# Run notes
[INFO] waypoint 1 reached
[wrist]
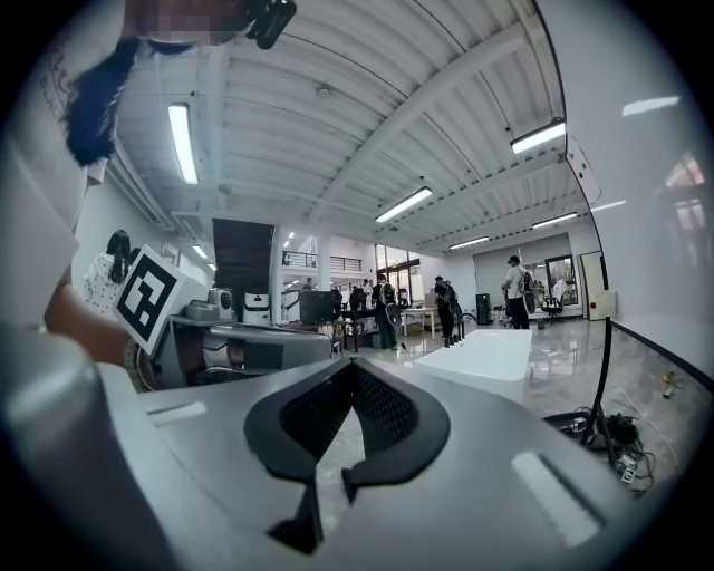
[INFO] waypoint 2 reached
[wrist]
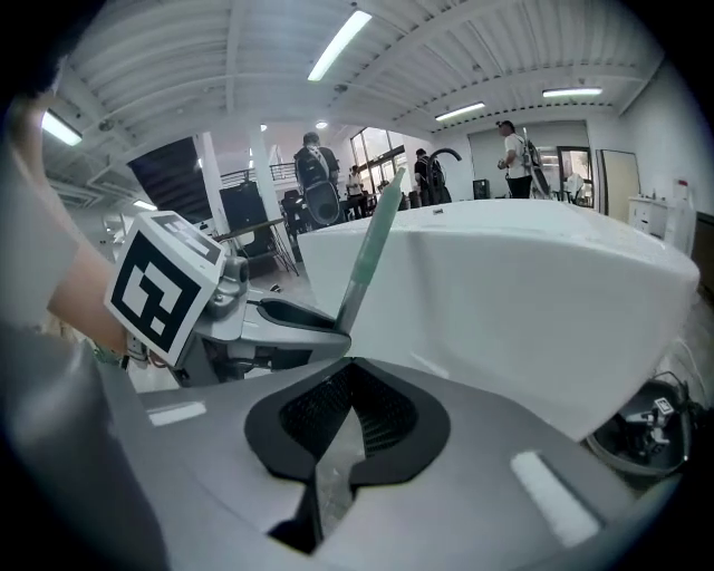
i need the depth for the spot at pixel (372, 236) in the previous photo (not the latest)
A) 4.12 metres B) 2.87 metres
A
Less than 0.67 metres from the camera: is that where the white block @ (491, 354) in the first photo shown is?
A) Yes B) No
B
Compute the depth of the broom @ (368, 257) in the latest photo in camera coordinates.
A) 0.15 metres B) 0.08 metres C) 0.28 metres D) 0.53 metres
A
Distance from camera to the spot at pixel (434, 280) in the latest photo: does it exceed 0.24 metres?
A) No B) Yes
A
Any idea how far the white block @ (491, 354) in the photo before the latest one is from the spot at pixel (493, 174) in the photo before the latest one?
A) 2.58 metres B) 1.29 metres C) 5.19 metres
A
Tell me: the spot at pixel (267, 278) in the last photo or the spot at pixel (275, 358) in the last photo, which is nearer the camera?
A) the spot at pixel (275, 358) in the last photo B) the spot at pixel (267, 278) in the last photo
A
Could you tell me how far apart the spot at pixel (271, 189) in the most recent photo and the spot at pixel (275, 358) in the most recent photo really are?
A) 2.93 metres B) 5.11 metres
A
